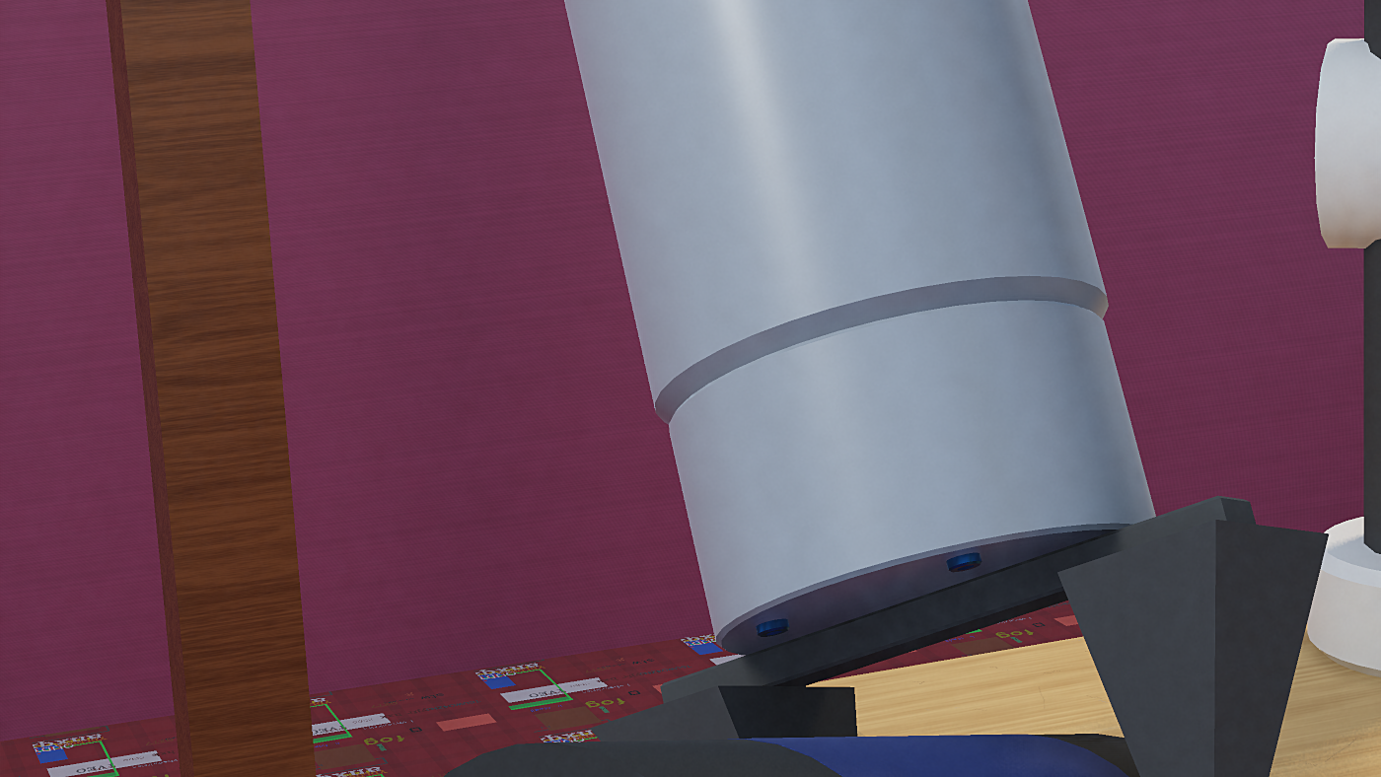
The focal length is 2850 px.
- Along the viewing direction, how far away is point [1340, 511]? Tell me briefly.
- Approximately 3.79 m.
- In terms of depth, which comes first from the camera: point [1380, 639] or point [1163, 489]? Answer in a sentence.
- The nearer one is point [1380, 639].
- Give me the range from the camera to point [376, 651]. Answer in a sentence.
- The camera is 3.40 m from point [376, 651].
